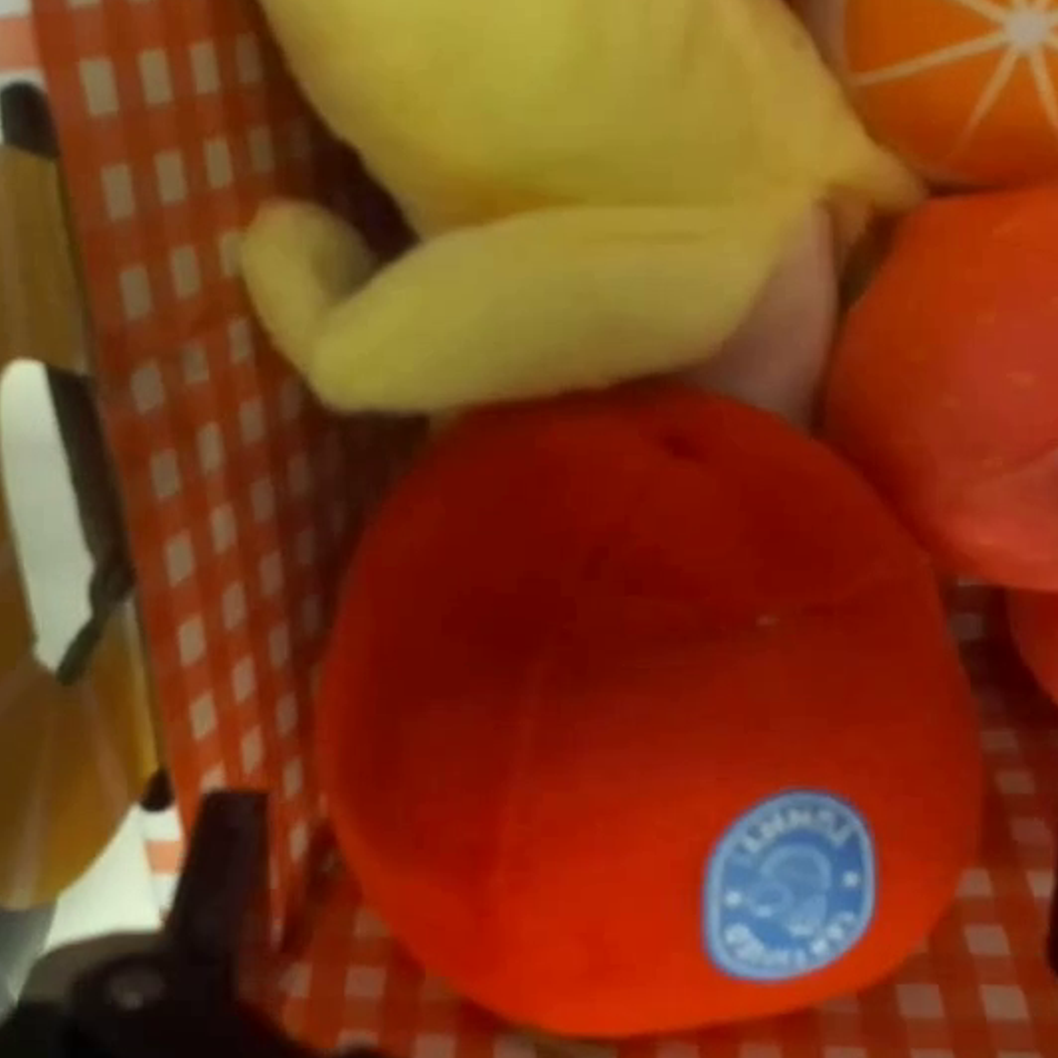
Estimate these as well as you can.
will need to grip the large red round plush at (x=653, y=776), how wide is it
Answer in centimetres. About 7.5 centimeters.
Need depth of the large red round plush at (x=653, y=776) from the camera. Answer in centimetres. About 15.0 centimeters.
Looking at this photo, what's the depth of the smaller plain orange plush at (x=1051, y=354) (centimetres)? About 16.7 centimeters.
